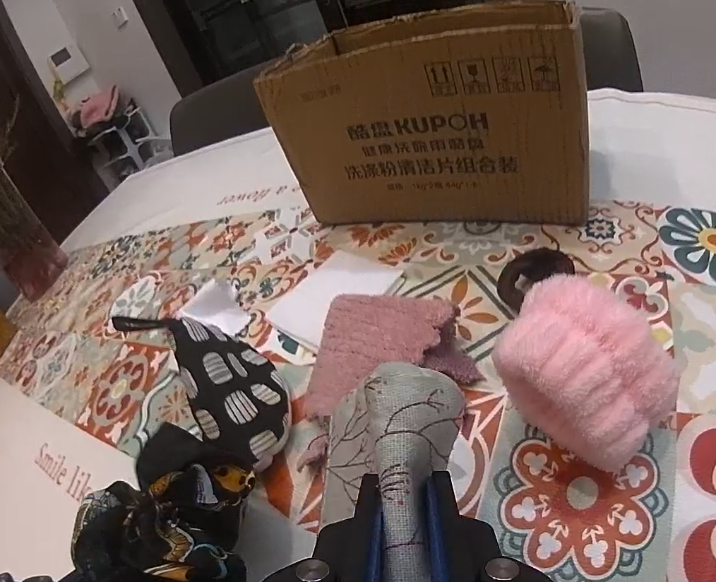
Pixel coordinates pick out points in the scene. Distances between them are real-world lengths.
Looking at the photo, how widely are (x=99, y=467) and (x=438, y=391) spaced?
0.993 feet

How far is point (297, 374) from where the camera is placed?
27.4cm

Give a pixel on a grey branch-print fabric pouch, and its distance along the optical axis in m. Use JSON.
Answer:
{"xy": [399, 443], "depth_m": 0.101}

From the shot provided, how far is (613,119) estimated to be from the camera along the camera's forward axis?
40.7 cm

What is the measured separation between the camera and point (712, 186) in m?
0.279

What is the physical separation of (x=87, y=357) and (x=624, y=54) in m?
0.789

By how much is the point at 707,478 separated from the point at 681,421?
0.109 ft

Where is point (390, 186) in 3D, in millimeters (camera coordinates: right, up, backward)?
(24, 82, -333)

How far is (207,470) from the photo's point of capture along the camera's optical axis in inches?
7.06

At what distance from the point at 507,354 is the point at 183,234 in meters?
0.471

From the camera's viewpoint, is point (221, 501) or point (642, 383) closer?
point (642, 383)

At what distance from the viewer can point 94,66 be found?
1.759 meters

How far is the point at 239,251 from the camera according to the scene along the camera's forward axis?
1.403 feet

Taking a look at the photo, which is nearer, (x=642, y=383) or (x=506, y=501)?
(x=642, y=383)

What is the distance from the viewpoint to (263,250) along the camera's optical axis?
1.341 feet

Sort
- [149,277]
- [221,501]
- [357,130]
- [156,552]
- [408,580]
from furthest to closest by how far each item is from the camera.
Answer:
[149,277] > [357,130] > [221,501] > [156,552] > [408,580]

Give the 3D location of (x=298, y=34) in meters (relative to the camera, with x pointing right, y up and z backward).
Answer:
(-0.311, 1.241, -1.823)

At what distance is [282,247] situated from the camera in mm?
399
